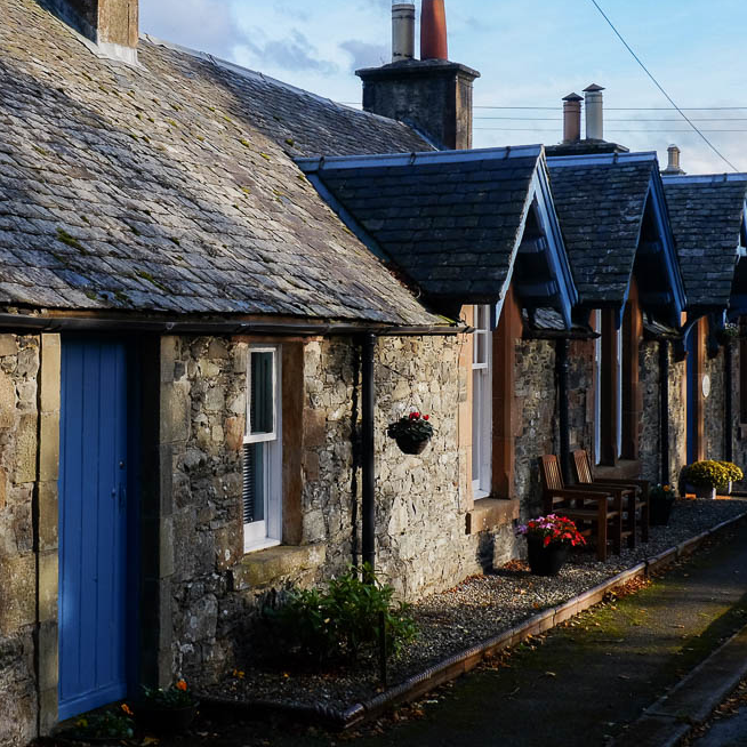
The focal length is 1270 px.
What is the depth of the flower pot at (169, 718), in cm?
784.0
